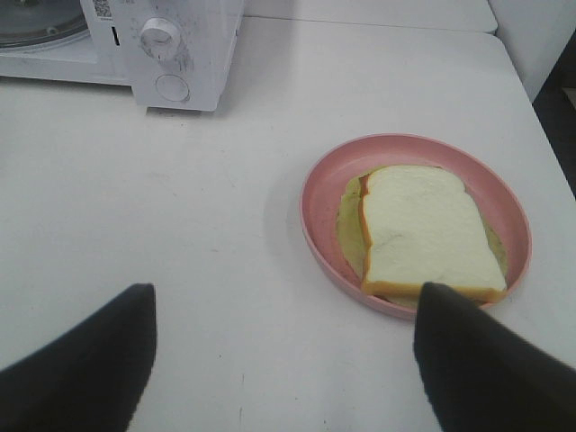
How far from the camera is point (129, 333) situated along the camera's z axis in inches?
3.87

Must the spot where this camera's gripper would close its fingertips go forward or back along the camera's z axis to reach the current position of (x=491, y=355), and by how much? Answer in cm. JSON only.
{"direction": "back", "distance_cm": 3.6}

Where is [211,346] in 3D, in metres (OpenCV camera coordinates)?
(-0.062, 0.118, 0.362)

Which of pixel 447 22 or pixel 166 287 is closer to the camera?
pixel 166 287

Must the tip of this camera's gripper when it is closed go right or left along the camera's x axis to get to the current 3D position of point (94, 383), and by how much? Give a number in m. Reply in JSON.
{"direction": "left", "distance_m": 0.036}

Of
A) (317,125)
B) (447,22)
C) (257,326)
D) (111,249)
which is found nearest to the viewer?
(257,326)

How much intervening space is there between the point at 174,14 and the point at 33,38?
0.198m

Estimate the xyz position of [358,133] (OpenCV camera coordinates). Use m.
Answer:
(0.084, -0.076, 0.531)

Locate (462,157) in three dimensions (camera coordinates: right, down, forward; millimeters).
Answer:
(180, -43, 468)

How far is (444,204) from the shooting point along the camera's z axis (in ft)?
1.309

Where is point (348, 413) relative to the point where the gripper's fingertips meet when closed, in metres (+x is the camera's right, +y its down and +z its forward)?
(0.045, 0.127, 0.214)

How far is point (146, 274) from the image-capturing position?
0.401m

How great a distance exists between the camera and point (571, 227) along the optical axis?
1.495ft

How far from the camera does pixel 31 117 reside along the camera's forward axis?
1.725 feet

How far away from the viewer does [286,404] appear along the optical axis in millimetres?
336

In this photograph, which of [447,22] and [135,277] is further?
[447,22]

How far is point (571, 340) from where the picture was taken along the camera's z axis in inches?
14.91

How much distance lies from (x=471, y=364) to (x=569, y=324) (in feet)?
1.202

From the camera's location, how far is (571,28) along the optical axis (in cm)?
57.3

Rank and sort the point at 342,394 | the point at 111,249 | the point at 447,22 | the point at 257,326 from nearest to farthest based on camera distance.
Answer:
the point at 342,394
the point at 257,326
the point at 111,249
the point at 447,22

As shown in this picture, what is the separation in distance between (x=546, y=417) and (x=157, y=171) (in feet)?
1.489

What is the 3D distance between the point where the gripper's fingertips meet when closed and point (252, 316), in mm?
269

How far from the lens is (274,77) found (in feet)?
1.950

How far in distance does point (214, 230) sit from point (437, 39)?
463 mm

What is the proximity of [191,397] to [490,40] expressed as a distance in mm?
636

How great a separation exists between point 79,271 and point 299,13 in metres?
0.504

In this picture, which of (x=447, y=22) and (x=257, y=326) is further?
(x=447, y=22)
